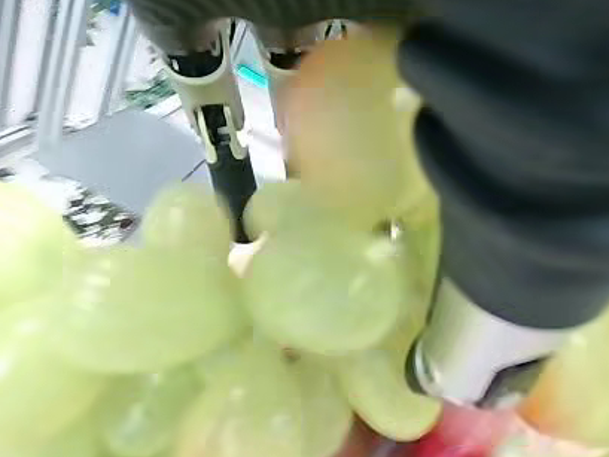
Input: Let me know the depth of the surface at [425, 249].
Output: 98 mm
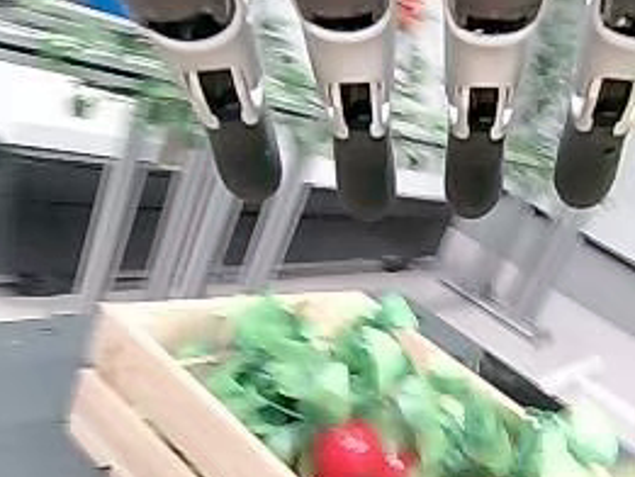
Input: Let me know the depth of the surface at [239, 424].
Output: 548 mm
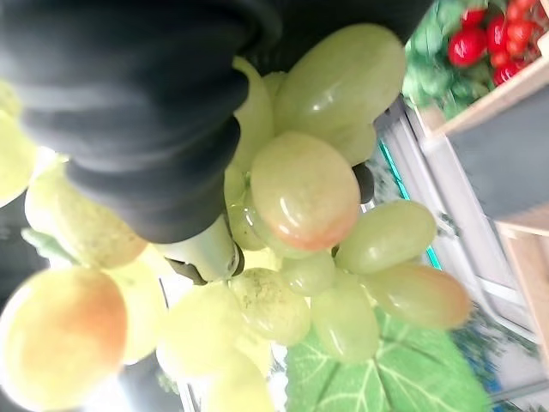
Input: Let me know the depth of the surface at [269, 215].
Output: 76 mm
